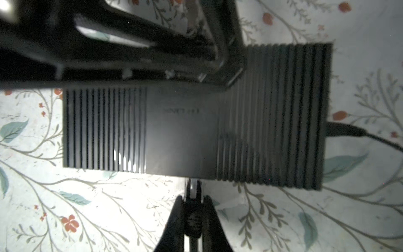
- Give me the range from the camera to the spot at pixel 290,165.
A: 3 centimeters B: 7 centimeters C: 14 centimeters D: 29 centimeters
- B
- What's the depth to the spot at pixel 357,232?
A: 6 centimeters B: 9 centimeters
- B
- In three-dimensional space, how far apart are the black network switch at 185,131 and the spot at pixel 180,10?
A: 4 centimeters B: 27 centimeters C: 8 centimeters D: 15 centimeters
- C
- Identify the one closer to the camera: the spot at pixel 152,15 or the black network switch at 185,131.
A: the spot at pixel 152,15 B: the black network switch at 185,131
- B
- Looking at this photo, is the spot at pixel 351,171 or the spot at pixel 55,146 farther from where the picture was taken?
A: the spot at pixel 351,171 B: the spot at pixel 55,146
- B
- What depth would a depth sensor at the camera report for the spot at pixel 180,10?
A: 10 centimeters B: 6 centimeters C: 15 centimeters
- A
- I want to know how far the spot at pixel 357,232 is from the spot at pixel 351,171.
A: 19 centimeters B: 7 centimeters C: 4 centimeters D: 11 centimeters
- C
